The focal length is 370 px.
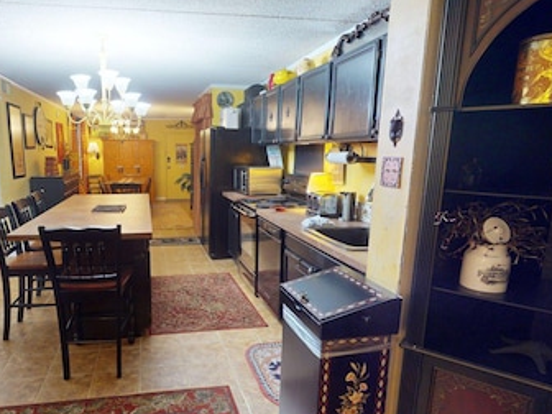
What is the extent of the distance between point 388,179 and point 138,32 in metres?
2.57

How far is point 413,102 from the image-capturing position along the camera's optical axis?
5.16ft

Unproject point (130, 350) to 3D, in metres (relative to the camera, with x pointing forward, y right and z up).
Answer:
(2.51, -1.08, -1.06)

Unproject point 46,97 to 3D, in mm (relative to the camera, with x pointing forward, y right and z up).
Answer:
(6329, -4301, 2040)

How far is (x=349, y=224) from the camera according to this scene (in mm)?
2985

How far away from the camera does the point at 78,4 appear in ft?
8.05

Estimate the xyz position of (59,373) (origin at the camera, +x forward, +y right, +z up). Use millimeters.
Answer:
(2139, -1419, -1094)

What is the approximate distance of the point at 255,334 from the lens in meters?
2.92

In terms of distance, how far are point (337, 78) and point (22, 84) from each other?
480 centimetres

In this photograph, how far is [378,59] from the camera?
98.7 inches

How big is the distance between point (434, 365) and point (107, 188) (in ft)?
24.8

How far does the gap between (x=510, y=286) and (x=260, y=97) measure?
365 cm

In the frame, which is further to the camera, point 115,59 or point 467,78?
point 115,59

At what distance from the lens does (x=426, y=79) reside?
153 centimetres

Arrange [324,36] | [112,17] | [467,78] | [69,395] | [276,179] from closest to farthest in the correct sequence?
[467,78]
[69,395]
[112,17]
[324,36]
[276,179]

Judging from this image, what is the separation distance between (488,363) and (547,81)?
1.00 m

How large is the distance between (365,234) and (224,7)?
6.19 feet

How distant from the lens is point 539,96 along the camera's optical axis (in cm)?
144

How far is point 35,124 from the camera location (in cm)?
580

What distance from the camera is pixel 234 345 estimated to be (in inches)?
107

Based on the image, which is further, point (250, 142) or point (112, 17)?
point (250, 142)

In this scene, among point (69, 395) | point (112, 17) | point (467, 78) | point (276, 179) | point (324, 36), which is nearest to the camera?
point (467, 78)
